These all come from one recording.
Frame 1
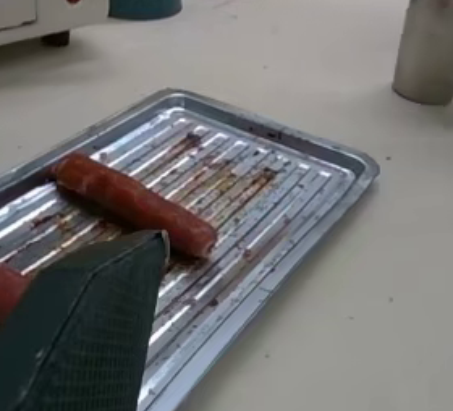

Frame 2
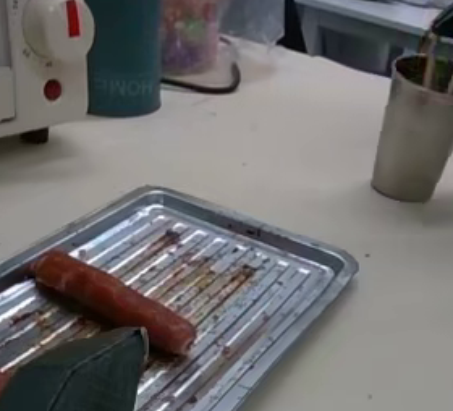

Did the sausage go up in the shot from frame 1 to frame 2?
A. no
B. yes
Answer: A.
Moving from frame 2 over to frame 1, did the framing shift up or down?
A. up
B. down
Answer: B.
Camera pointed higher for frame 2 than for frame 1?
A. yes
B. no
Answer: A.
